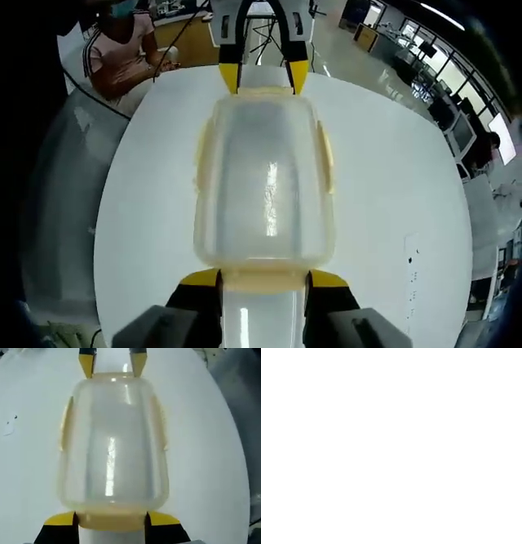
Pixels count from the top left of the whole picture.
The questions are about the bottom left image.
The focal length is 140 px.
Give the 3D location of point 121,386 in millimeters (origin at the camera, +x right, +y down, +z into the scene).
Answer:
(-13, -102, 223)

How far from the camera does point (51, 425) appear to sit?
27.4cm

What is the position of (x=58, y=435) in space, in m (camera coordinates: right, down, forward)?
(-0.150, -0.022, 0.264)

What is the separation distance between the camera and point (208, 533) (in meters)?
0.19

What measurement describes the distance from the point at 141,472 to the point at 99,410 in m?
0.12

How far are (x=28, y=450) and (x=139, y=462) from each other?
0.25 meters

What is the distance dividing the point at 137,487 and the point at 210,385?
34.6 cm

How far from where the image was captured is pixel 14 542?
16.8 centimetres

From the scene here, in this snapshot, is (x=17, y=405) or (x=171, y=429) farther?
(x=17, y=405)

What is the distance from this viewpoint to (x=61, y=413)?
285mm

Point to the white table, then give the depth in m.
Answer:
[2,467], 0.235 m

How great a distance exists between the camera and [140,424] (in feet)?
0.72

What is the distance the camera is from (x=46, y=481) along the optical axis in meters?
0.23

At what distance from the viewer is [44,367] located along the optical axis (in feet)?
1.22

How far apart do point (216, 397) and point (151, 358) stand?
8.54 inches

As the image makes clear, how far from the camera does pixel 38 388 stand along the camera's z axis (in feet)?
1.07

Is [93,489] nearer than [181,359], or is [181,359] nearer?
[93,489]

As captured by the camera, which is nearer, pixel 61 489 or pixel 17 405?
pixel 61 489
